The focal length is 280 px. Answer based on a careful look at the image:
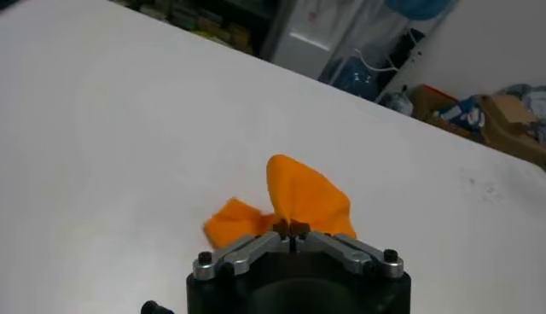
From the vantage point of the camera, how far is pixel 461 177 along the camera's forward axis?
1.889ft

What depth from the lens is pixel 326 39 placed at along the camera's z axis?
1.499 metres

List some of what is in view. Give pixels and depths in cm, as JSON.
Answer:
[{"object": "orange cloth", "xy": [299, 192], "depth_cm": 26.3}]

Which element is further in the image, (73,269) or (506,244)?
(506,244)

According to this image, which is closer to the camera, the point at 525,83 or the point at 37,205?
the point at 37,205

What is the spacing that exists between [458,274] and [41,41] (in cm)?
68.1

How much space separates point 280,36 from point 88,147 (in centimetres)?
140.1

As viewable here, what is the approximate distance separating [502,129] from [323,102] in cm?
190.8

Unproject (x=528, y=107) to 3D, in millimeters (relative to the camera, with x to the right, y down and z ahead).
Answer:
(1764, -376, 1928)

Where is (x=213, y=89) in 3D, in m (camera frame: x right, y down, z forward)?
(-0.097, -0.118, 0.459)

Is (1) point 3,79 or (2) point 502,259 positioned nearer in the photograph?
(1) point 3,79

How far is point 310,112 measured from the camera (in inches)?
20.44

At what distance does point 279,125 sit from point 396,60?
5.139 feet

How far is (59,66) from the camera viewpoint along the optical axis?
374 mm

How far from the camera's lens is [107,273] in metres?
0.253

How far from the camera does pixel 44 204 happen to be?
26.8 cm

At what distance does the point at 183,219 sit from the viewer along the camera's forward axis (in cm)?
30.9

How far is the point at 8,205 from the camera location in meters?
0.257
